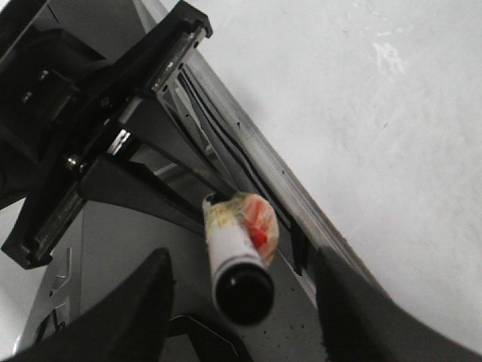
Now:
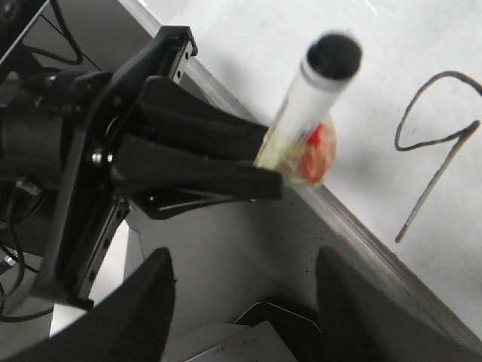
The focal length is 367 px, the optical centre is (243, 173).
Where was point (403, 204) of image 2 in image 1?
[362, 193]
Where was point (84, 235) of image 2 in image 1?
moved
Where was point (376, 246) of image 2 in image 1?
[328, 232]
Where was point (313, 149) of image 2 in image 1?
moved
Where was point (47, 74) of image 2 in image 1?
moved
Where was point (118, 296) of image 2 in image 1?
on the gripper
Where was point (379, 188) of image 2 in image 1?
[343, 177]
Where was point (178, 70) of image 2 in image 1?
moved
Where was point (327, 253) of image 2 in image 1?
on the gripper
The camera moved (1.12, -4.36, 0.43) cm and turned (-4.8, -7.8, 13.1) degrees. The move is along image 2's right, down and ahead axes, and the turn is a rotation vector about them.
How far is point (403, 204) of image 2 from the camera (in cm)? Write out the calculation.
Same point in image 1: (362, 193)
Lens distortion: small
Corrected for the turn = (362, 193) rotated by (4.8, 7.8, -13.1) degrees = (418, 128)
Parallax in y = 128 - 204 = -76 px
Pixels from centre = 128 - 173 = -45 px
Depth = (focal length · move down - pixels from centre · move ahead) / parallax = (367 · (-4.36) - (-45) · 0.43) / (-76) = (-1600.12 - (-19.35)) / (-76) = -1580.77 / (-76) = 20.8 cm
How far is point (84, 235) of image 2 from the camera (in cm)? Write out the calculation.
Same point in image 1: it moved, so can't triangulate
Depth by eye ≈ 16.0 cm
